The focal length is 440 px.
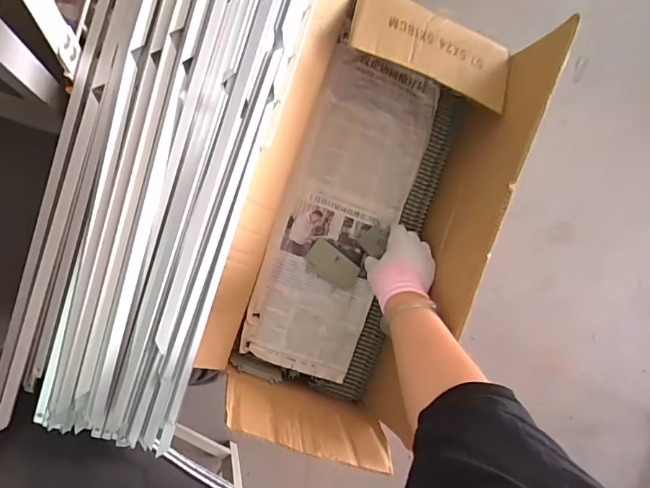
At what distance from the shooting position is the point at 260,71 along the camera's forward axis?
421 mm

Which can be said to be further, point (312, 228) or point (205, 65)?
point (312, 228)

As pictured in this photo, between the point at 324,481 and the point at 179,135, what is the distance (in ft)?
3.013

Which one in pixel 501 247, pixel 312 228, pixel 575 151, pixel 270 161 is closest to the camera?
pixel 270 161

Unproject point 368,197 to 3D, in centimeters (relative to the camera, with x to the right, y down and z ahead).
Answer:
(6.2, -6.8, 72.7)

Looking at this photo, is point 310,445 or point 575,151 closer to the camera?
point 310,445

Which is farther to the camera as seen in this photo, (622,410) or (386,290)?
(622,410)

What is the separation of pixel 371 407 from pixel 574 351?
0.840 m

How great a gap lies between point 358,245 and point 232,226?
328 millimetres

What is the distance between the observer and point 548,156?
122.8cm

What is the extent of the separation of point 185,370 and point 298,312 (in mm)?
296

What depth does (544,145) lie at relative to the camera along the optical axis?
1244mm

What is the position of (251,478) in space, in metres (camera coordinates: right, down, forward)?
(-0.172, 0.550, 0.966)

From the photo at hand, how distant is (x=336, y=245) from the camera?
0.713 meters

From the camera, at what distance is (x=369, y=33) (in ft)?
2.043

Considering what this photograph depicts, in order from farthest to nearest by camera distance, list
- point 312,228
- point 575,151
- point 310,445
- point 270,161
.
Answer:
point 575,151 → point 312,228 → point 270,161 → point 310,445

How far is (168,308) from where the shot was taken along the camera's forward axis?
0.386m

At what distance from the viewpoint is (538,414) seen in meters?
1.386

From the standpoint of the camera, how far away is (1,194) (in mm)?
677

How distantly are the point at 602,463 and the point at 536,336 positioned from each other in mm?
366

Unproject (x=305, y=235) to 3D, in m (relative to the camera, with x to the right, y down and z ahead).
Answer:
(-0.036, -0.010, 0.703)

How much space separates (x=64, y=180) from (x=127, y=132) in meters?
0.076

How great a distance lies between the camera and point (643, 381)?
1.235m
